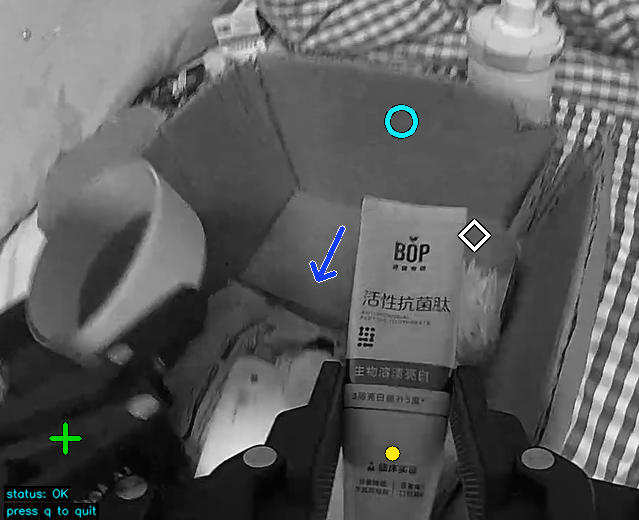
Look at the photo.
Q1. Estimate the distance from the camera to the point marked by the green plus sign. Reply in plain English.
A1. Around 7.9cm.

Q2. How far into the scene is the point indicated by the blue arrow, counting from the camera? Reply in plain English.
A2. Close to 34.2cm.

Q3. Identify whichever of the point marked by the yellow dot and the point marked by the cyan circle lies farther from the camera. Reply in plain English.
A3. That would be the point marked by the cyan circle.

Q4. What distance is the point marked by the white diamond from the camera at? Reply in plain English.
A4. Estimated at 27.2cm.

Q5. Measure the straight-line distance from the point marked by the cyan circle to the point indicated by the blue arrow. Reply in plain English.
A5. The distance is about 13.9cm.

